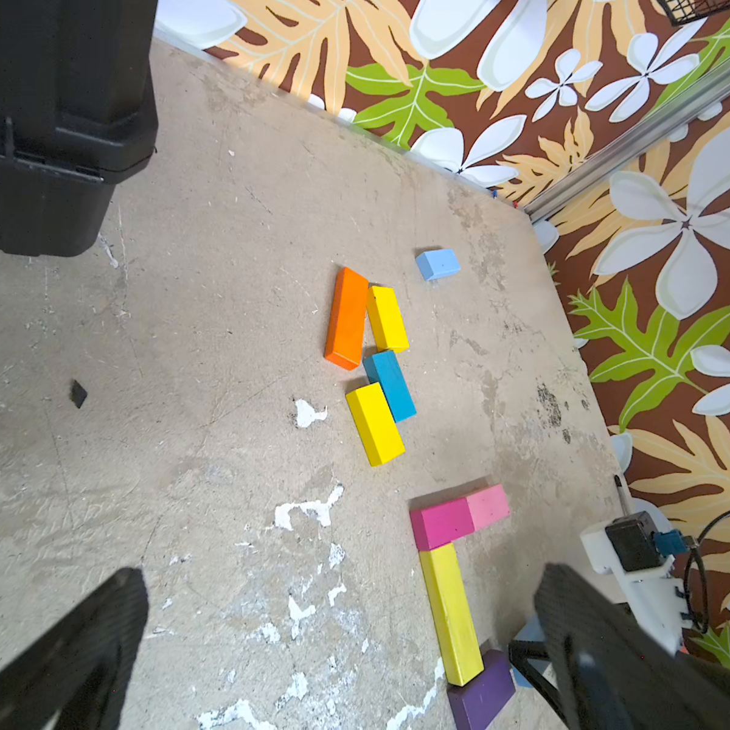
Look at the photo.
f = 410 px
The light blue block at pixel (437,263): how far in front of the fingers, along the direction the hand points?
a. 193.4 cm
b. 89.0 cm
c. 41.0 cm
c
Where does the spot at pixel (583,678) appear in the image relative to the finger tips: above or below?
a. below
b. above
a
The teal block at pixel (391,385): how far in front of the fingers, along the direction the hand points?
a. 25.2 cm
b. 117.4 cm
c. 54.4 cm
a
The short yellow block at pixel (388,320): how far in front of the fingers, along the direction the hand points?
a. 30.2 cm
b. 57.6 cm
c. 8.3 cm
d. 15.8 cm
a
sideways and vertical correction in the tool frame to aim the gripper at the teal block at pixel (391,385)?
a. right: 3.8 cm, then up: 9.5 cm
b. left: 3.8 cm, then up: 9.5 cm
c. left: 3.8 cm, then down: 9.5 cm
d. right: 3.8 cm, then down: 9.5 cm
d
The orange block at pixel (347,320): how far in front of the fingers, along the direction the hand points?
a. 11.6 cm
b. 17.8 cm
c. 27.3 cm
c
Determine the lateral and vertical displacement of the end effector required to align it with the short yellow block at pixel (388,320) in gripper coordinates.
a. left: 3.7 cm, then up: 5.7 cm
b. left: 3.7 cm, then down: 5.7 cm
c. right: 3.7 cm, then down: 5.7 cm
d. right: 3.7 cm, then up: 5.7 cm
c
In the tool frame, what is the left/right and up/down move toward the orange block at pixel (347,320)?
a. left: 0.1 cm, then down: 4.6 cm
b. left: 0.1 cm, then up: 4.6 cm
a
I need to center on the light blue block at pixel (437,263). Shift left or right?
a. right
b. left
a
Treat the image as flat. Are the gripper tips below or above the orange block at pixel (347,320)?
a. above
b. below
b
